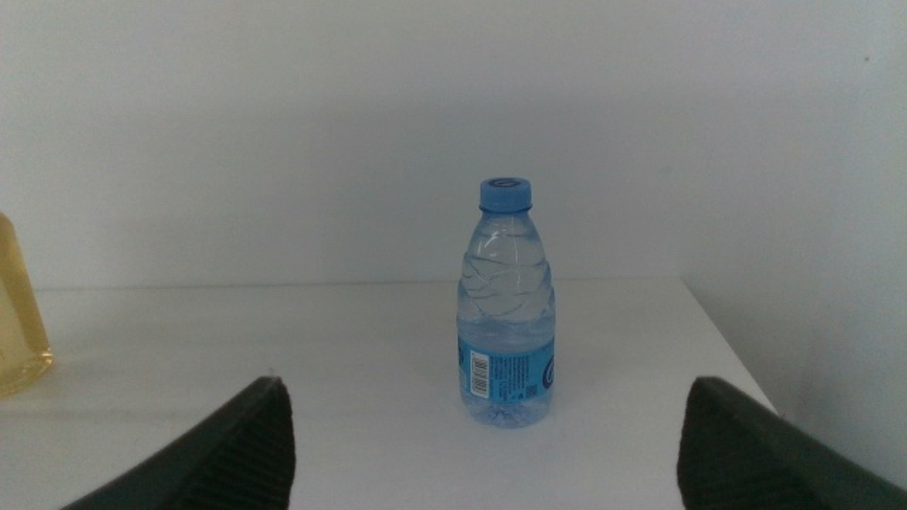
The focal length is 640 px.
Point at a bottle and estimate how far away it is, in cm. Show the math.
Pixel: (505, 292)
Edges: (505, 177), (505, 427)
Apparent span = 427 - 177 = 250 px
Actual span ≈ 16.3 cm
Distance from the camera = focal length · actual span / apparent span = 640 · 16.3 / 250 = 41.7 cm
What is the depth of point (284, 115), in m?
0.581
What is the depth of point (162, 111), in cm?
58.3
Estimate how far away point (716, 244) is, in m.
0.618
